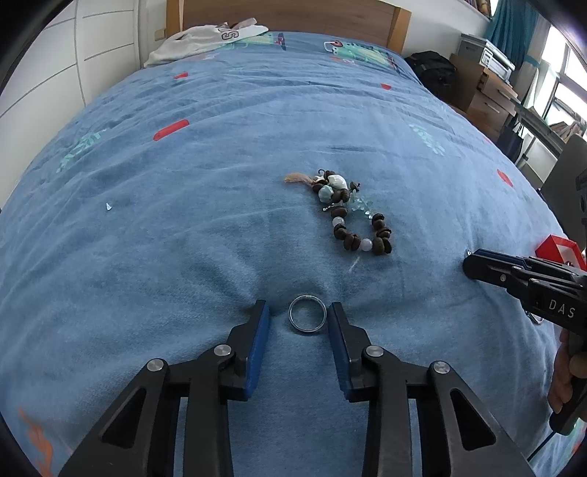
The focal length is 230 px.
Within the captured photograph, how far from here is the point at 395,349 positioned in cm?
10.2

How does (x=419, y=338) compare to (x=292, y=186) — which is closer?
(x=419, y=338)

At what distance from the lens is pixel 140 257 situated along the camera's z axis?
113 mm

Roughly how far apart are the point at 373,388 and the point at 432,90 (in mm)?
1670

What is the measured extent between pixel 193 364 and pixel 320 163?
0.169 m

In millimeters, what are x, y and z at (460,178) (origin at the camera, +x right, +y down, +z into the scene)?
(204, -89, 220)

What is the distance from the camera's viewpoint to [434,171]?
0.212 metres

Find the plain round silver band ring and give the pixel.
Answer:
(307, 318)

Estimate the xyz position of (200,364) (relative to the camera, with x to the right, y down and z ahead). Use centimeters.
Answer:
(-3.4, 4.0, 6.6)

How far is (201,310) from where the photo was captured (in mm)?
103

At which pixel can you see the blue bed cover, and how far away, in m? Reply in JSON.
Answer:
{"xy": [183, 228], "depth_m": 0.129}

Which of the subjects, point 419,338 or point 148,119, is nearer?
point 419,338

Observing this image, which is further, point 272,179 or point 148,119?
point 148,119

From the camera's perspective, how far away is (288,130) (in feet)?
0.688

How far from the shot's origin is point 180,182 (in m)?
0.151

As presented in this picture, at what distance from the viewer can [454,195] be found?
0.190 metres

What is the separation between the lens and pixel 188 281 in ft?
0.362

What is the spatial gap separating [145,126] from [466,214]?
15.07 inches

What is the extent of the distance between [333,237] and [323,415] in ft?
0.328
